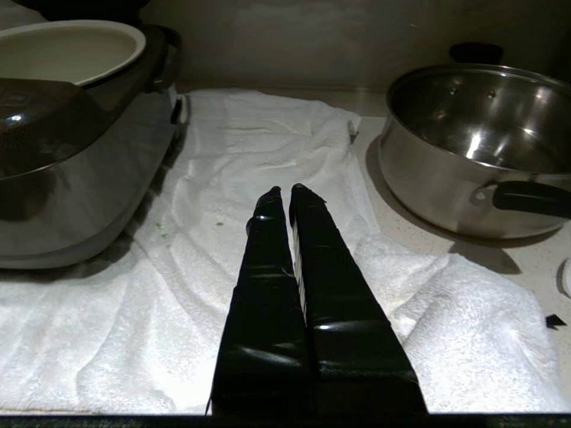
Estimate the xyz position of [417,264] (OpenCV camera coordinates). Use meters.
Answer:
(0.129, 0.049, 0.382)

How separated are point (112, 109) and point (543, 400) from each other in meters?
0.41

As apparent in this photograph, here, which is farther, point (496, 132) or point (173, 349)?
point (496, 132)

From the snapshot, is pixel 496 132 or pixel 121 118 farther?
pixel 496 132

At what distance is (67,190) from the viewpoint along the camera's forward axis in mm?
319

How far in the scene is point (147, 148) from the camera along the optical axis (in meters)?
0.42

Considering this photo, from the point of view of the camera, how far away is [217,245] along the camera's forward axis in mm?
438

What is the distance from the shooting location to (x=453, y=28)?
2.052 feet

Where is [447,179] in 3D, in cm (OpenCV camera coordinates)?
(18.0, -3.9, 43.8)

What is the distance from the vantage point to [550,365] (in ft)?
0.94

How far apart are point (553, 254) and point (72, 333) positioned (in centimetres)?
55.5

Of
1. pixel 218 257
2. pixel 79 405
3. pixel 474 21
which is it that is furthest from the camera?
pixel 474 21

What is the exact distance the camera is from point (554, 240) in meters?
0.51

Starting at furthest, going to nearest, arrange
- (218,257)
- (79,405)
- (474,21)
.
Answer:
(474,21) → (218,257) → (79,405)

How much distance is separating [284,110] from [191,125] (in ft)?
0.51

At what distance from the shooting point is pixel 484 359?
0.943 feet

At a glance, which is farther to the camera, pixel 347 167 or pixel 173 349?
pixel 347 167

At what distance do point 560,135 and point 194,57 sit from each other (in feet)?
1.85

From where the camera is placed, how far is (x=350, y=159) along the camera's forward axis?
58.1cm

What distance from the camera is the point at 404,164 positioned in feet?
1.56

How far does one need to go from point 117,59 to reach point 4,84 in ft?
0.78

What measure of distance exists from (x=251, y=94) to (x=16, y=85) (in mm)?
415

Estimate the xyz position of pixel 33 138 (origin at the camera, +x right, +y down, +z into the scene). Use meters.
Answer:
(-0.192, -0.057, 0.281)
